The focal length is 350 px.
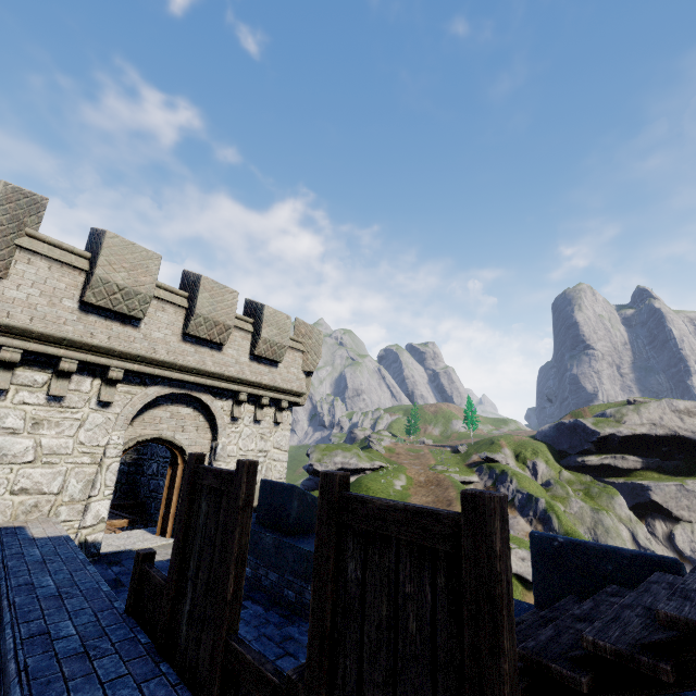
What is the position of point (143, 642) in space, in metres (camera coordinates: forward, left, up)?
(3.26, 1.92, -2.76)

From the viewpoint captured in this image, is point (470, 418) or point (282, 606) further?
point (470, 418)

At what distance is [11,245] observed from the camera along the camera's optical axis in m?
7.17

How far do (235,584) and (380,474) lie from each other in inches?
2073

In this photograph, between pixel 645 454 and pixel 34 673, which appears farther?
pixel 645 454

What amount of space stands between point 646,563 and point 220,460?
10442 mm

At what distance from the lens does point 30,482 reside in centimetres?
747

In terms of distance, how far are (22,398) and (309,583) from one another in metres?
7.17

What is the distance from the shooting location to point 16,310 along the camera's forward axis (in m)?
7.21

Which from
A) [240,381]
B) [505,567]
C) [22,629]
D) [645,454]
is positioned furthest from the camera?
[645,454]

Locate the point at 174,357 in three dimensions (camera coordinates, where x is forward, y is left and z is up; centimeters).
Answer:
(988, 493, -26)

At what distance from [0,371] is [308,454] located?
57012 mm

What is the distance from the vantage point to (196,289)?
10.3 metres

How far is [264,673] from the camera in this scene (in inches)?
85.1

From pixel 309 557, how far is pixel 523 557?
109 feet

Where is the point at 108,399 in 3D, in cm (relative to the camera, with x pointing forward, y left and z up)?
(866, 597, -129)

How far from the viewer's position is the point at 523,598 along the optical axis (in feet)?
97.5

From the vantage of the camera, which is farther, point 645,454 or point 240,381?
point 645,454

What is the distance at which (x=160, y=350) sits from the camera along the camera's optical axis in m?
9.58

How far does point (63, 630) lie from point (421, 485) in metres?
52.5

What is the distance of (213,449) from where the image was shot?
1120 cm

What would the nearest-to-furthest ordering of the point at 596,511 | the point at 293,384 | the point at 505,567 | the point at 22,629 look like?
1. the point at 505,567
2. the point at 22,629
3. the point at 293,384
4. the point at 596,511

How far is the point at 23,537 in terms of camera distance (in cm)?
612
